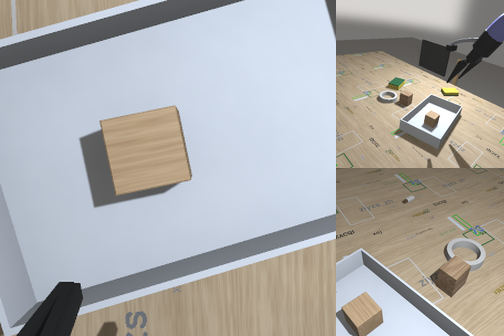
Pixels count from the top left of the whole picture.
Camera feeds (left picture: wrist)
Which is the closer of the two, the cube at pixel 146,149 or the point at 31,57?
cube at pixel 146,149
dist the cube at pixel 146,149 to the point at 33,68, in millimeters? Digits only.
124
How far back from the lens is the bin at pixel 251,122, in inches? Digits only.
13.8
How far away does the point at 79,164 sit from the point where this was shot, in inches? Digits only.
14.3
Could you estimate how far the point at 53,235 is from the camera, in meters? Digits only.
0.367
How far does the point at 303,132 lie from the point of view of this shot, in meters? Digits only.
0.348
